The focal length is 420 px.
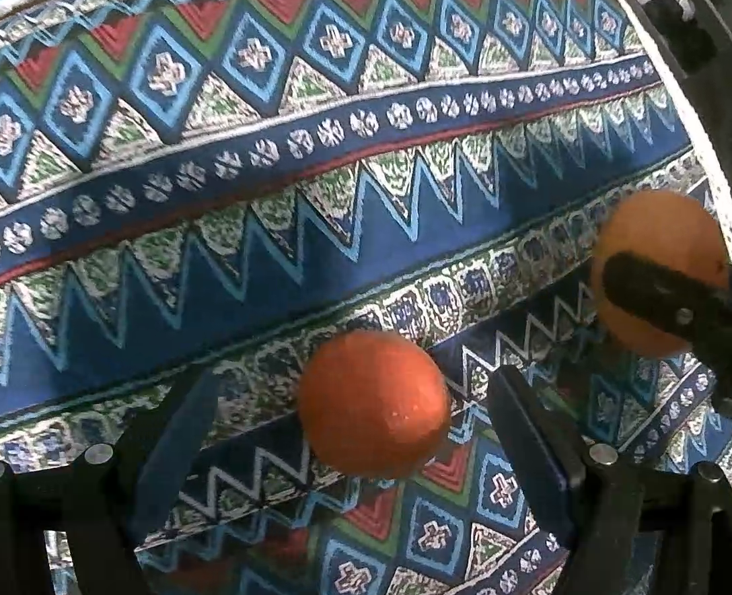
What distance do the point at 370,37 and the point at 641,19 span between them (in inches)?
37.88

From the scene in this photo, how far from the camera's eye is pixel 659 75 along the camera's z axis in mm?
211

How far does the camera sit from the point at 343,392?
115 mm

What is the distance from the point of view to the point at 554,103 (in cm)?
19.6

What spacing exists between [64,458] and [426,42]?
23.2 centimetres

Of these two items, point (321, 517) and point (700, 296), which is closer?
point (700, 296)

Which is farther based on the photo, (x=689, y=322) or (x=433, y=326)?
(x=433, y=326)

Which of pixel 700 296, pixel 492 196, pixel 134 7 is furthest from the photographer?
pixel 492 196

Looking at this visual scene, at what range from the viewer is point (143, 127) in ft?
0.414

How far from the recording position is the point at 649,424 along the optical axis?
18.8cm

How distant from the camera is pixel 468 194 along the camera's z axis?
0.571ft

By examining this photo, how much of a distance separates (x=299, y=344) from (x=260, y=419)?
31 millimetres

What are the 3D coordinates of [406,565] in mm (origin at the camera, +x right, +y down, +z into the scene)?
(17, 108, 140)

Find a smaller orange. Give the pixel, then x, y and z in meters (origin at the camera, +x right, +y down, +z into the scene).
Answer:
[375, 404], at (0.003, 0.030, 0.114)

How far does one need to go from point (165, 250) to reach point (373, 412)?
8.9 centimetres

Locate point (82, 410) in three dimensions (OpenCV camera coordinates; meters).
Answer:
(-0.099, 0.042, 0.117)

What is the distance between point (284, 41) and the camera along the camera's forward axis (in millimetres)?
143

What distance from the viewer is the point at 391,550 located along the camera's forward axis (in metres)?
0.140
